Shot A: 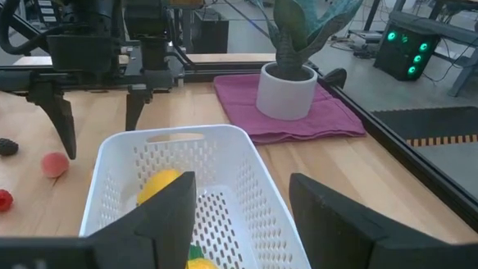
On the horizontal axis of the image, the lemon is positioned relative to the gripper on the left.
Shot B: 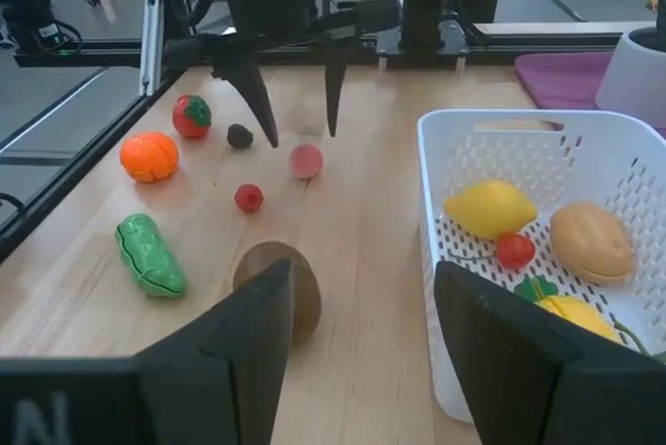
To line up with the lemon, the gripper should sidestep right.
